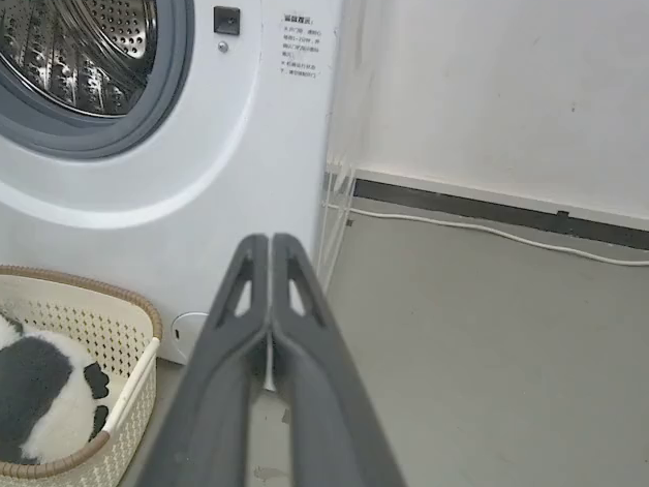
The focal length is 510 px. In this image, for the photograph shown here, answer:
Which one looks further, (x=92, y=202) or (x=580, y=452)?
(x=580, y=452)

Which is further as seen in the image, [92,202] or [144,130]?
[92,202]

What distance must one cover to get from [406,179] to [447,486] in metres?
0.582

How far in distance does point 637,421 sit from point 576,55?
55.3 cm

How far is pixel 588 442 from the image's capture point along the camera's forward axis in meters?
0.700

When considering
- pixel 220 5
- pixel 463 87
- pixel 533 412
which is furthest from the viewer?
pixel 463 87

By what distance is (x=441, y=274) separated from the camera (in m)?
0.936

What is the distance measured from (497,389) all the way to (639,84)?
1.776 feet

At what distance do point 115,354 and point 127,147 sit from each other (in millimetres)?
293

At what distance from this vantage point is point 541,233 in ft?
3.443

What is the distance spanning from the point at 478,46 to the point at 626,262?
48.4cm

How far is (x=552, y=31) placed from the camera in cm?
83.9

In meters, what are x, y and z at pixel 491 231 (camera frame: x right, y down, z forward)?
(0.322, -0.026, 1.045)

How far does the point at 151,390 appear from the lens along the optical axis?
0.572m

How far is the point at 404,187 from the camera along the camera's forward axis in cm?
105.1

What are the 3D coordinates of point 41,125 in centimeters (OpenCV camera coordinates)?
(-31.7, -13.3, 53.1)

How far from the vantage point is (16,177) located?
1.829ft

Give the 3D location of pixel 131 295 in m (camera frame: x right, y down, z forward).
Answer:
(-0.233, 0.063, 0.596)

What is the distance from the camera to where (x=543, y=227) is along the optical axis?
1049 millimetres

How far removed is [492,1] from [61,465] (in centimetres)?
86.5

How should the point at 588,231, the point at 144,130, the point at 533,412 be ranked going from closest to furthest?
the point at 144,130, the point at 533,412, the point at 588,231

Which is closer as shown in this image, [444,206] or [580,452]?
[580,452]

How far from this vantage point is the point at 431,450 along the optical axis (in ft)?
2.184
